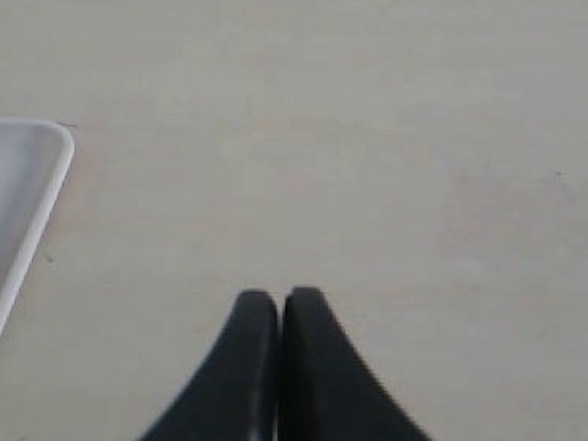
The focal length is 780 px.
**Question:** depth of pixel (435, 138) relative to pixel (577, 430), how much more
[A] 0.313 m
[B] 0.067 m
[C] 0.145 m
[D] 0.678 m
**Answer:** C

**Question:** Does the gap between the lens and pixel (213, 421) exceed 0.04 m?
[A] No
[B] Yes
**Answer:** B

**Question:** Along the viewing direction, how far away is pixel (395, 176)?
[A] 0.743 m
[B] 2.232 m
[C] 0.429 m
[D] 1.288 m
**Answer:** C

